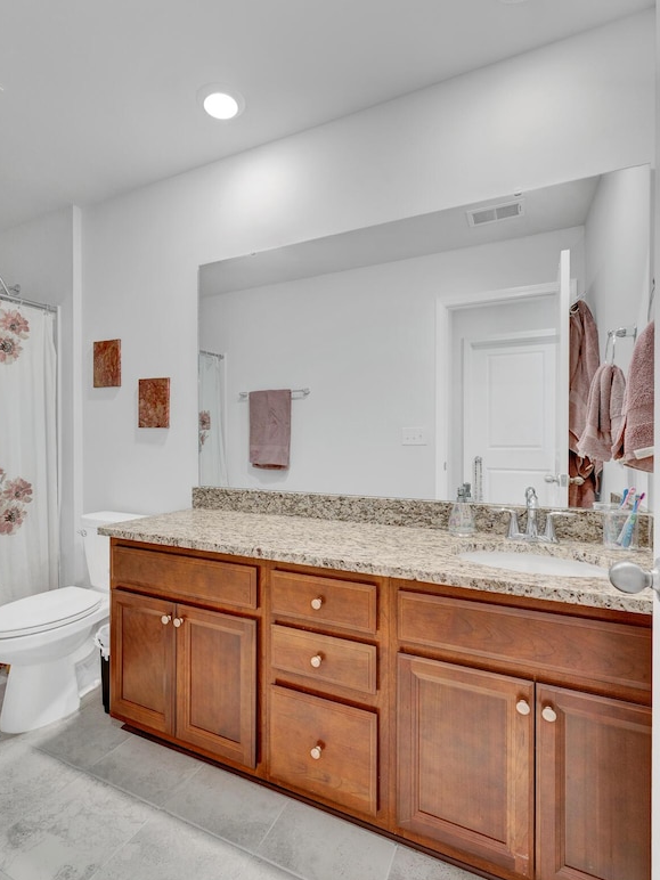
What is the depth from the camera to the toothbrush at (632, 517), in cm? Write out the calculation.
Opposite edges: (640, 493), (624, 548)
Real size across the view ≈ 17.0 cm
Apparent size = √((640 − 624)² + (548 − 493)²) = 57 px
Focal length ≈ 480 px
Distance = focal length × real size / apparent size = 480 × 17.0 / 57 = 143.2 cm
